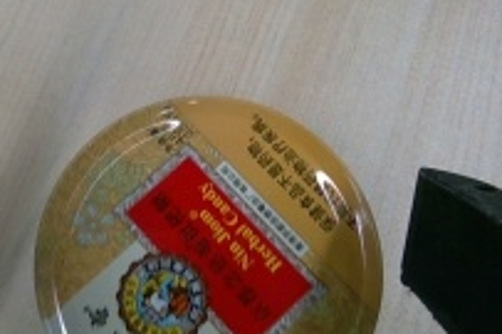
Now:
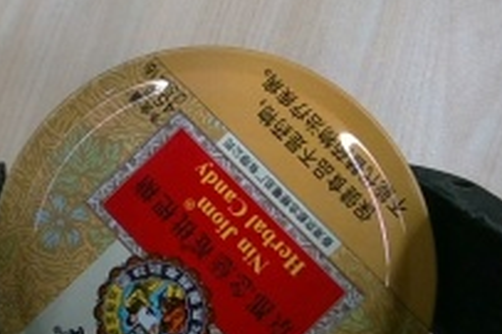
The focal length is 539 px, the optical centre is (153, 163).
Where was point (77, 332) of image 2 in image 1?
moved
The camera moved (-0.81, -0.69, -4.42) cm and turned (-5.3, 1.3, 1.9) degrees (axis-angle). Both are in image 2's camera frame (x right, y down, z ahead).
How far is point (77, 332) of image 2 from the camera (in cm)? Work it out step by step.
Same point in image 1: it moved, so can't triangulate
Depth ≈ 8.0 cm
